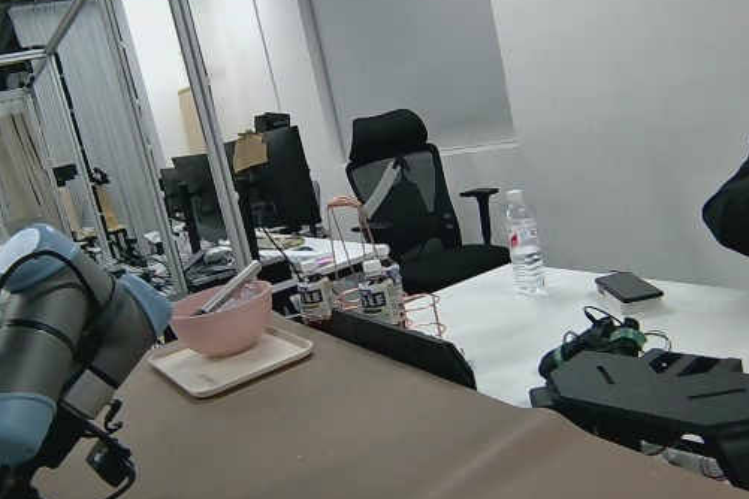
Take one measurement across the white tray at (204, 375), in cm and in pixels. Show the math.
True span ~ 25.8 cm
Edges: (167, 376), (311, 348)
Span in the image = sqrt((311 - 167)**2 + (376 - 348)**2) = 147 px
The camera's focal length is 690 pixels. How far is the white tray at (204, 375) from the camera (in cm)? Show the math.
Depth = focal length * true span / span in the image = 690 * 25.8 / 147 = 121.1 cm
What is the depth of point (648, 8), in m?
2.559
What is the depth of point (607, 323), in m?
0.975
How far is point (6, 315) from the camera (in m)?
0.617
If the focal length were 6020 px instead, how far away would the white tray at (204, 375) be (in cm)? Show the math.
Depth = focal length * true span / span in the image = 6020 * 25.8 / 147 = 1056.6 cm
